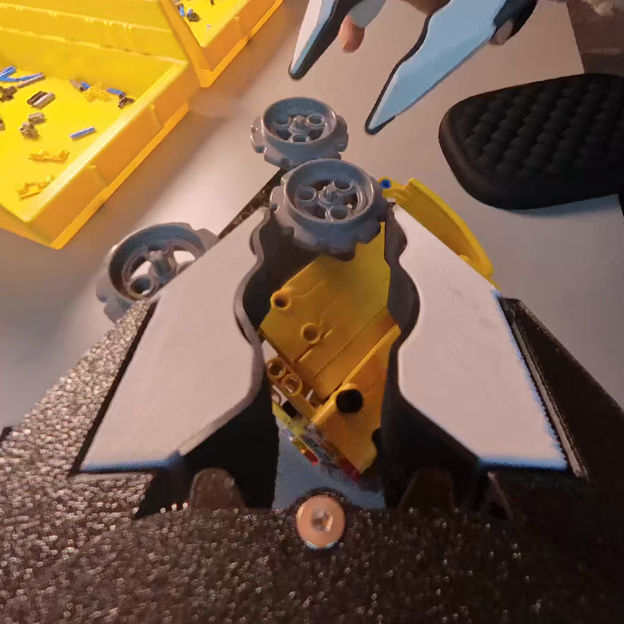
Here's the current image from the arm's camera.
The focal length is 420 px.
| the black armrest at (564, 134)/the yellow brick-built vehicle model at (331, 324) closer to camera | The yellow brick-built vehicle model |
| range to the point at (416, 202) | 17 cm |
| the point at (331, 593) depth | 5 cm |
